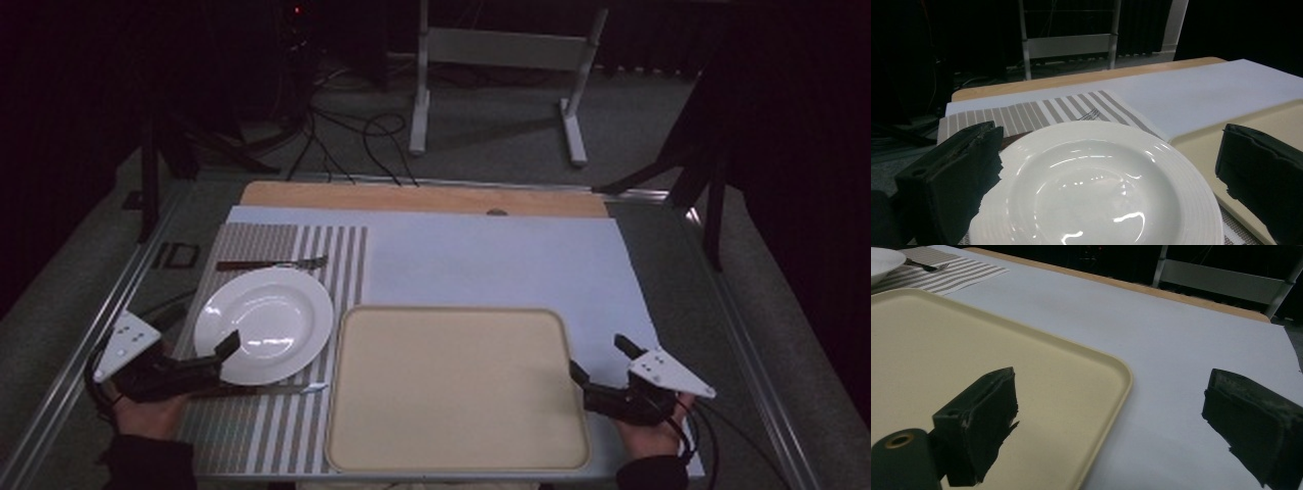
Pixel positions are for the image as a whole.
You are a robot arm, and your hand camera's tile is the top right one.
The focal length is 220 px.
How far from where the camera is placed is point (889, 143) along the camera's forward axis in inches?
44.84

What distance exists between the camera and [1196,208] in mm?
192

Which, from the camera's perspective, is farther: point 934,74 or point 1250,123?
point 934,74

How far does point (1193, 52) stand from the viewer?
1.391m

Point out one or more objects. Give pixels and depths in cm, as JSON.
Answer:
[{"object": "white plate", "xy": [1095, 189], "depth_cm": 23.3}, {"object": "striped placemat", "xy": [1039, 109], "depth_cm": 37.2}]

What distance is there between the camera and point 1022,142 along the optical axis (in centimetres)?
25.0

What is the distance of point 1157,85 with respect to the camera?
477 mm

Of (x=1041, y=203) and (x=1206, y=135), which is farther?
(x=1206, y=135)

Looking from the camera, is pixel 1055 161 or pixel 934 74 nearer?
pixel 1055 161

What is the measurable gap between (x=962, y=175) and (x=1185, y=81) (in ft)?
1.722

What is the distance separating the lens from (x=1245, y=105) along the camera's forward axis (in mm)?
425

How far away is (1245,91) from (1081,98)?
363mm

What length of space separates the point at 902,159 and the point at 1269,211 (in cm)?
142.2

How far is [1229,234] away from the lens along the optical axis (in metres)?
0.207

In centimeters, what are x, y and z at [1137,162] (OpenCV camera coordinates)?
(5.7, 4.5, 25.1)

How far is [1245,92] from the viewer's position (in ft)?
1.560

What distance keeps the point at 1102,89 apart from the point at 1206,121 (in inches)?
7.88

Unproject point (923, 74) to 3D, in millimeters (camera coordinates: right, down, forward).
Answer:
(-869, -259, 1165)
